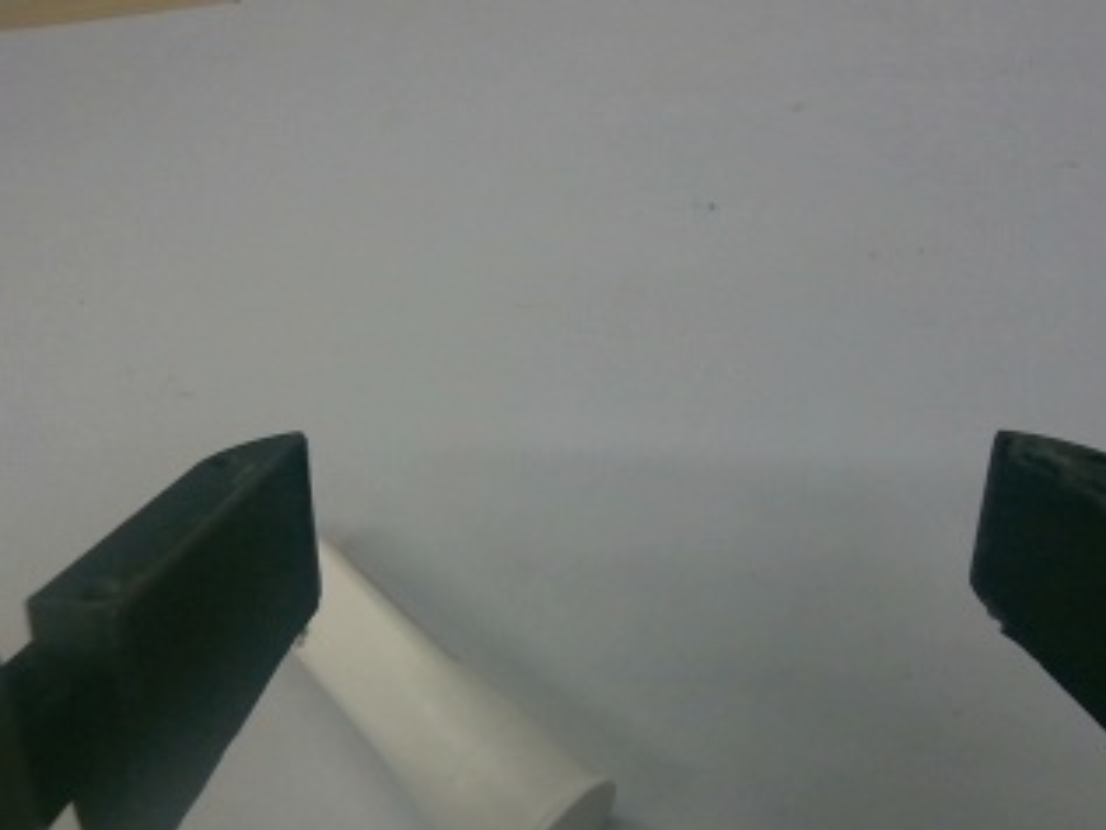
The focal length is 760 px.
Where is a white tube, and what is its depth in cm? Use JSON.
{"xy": [446, 726], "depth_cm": 13.3}
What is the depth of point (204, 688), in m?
0.07
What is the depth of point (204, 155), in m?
0.30
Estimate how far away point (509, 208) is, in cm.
24.3
